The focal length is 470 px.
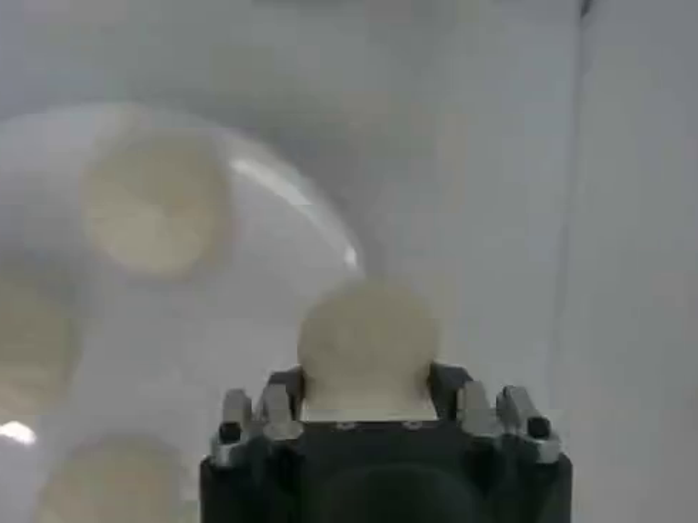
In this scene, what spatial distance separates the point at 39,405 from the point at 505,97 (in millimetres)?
382

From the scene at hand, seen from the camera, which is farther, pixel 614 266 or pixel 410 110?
pixel 614 266

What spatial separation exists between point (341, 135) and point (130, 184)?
0.139 meters

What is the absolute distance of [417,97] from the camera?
0.342 meters

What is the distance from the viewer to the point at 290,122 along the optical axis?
30.6 centimetres

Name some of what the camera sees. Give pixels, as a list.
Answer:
- held baozi [367,346]

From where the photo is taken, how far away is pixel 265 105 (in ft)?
0.984

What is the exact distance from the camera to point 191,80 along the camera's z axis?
283 millimetres

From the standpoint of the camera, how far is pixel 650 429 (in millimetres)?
354

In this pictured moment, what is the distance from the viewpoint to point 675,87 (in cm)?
37.4

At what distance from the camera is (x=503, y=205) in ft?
1.208

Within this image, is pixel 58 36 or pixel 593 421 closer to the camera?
pixel 58 36

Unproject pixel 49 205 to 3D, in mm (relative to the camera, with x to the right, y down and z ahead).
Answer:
(-165, -31, 253)

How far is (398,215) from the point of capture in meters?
0.333

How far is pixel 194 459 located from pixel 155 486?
0.025 m

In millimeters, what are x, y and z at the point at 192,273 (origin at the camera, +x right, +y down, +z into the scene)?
(-95, 7, 281)

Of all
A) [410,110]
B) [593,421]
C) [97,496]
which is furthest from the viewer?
[593,421]

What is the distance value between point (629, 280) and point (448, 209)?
174mm
